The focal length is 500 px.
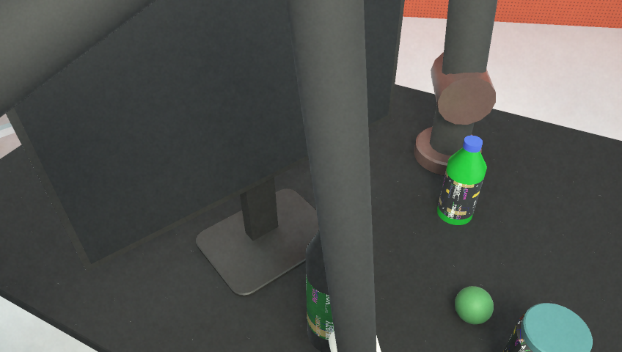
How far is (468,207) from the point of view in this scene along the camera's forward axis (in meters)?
0.892

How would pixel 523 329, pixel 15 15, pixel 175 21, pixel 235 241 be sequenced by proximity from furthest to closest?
pixel 235 241 > pixel 523 329 > pixel 175 21 > pixel 15 15

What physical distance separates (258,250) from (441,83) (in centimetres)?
44.9

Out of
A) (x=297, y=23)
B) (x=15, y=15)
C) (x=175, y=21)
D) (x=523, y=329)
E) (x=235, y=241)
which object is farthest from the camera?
(x=235, y=241)

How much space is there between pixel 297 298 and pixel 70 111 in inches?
17.67

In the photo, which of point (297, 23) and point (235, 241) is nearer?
point (297, 23)

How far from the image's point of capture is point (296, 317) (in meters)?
0.783

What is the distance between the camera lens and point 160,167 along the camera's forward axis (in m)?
0.657

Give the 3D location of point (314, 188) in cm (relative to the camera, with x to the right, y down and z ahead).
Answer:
(0.2, 0.9, 36.2)

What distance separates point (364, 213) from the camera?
0.367 metres

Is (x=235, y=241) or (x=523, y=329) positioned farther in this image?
(x=235, y=241)

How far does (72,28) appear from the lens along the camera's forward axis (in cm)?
22.5

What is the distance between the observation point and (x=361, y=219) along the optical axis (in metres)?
0.370

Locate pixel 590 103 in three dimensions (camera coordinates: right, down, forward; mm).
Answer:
(1279, -334, 2278)

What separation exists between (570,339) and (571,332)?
0.036 feet

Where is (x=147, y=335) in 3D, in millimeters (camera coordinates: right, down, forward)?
(-251, 244, 762)

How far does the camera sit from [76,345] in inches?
55.61

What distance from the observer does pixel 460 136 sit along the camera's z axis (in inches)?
38.70

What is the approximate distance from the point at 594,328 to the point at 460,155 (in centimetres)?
33.4

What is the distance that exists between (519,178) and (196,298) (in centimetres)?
67.2

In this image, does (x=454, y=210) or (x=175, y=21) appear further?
(x=454, y=210)

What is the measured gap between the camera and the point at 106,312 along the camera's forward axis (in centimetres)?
79.4

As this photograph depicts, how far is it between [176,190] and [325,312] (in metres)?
0.265
